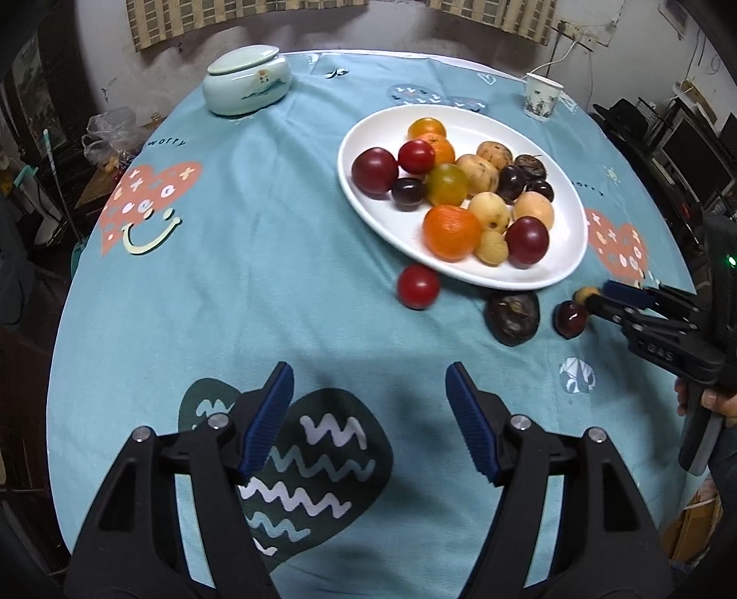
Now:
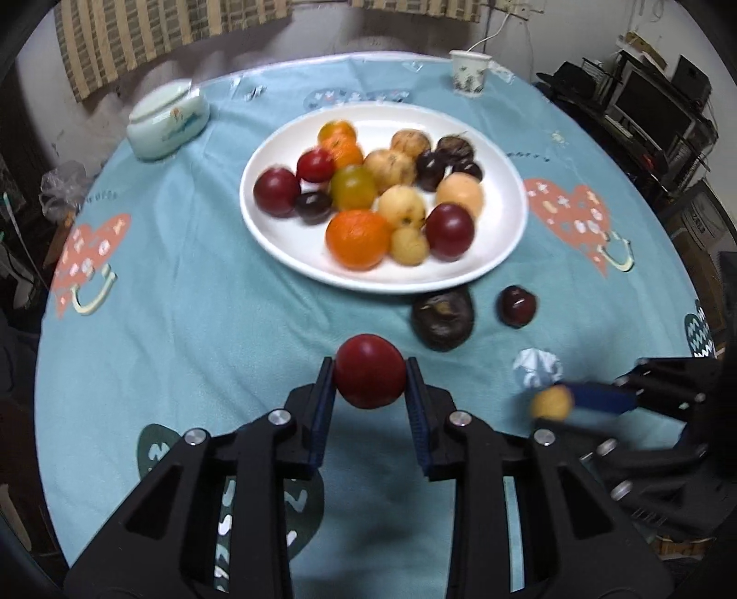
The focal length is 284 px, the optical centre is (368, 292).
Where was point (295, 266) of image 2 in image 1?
[399, 244]
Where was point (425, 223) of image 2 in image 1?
[506, 230]
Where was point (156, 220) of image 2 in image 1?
[233, 174]
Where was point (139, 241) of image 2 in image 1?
[212, 191]
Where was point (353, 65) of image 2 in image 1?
[433, 66]
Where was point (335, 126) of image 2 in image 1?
[428, 123]
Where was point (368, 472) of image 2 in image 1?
[433, 447]
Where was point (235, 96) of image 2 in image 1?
[313, 72]
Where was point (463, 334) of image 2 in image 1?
[530, 333]
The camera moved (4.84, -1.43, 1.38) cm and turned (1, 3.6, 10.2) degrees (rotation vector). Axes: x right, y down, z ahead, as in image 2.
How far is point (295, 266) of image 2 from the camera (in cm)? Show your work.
Match in image 1: (399, 244)
Lens distortion: small
Corrected for the turn = (399, 244) rotated by (-1, -3.6, -10.2) degrees = (373, 246)
Parallax in x = 373 - 295 = 78 px
Pixels from centre = 373 - 368 = 5 px
Depth = (focal length · move right - pixels from centre · move ahead) / parallax = (284 · 4.84 - 5 · 1.38) / 78 = (1374.56 - 6.9) / 78 = 1367.66 / 78 = 17.5 cm
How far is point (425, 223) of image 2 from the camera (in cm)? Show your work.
Match in image 1: (506, 230)
Lens distortion: too large to triangulate
Depth ≈ 20.0 cm
